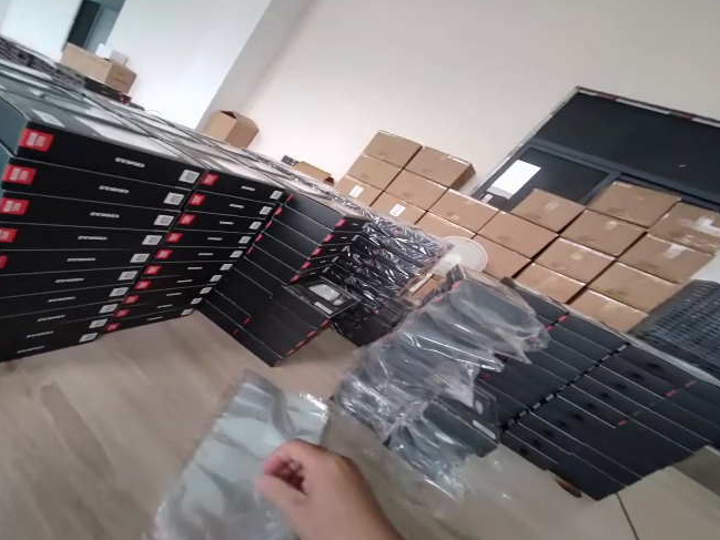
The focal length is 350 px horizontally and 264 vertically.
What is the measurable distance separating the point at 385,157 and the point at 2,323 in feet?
8.009

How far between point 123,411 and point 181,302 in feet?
0.689

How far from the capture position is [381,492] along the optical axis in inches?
19.74

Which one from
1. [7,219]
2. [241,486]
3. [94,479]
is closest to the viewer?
[7,219]

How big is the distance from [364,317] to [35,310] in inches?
24.40

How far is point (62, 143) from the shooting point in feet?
0.669

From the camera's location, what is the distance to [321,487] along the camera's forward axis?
31.5cm

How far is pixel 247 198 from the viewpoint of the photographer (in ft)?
1.427

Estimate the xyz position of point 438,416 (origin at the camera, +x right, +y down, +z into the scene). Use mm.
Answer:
(93, 249, 513)

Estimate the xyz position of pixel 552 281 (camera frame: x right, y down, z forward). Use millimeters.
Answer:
(1087, 71, 2366)

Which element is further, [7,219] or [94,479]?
[94,479]

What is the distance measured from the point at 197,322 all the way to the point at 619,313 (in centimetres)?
240.6

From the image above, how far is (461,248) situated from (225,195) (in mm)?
1861

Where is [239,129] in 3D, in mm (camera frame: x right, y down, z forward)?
(-1084, -1671, 2900)

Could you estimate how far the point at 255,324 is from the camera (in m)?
0.582

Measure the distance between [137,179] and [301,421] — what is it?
45.5cm

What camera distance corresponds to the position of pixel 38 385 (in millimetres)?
332

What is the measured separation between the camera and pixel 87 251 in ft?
0.952

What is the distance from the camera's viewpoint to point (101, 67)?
2997 millimetres

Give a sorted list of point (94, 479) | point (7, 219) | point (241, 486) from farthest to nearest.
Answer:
point (241, 486) → point (94, 479) → point (7, 219)

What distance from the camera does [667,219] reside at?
2154 millimetres
